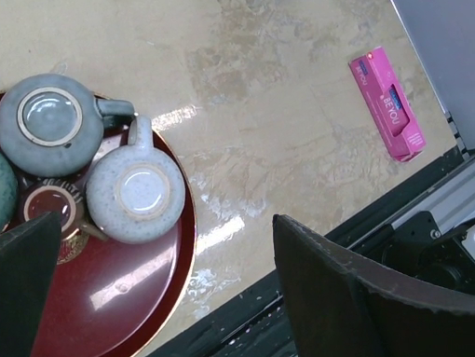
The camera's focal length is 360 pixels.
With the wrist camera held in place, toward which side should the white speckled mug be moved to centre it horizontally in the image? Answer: right
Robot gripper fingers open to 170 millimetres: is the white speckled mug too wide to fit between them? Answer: no
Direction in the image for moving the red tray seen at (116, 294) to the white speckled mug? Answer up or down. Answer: up
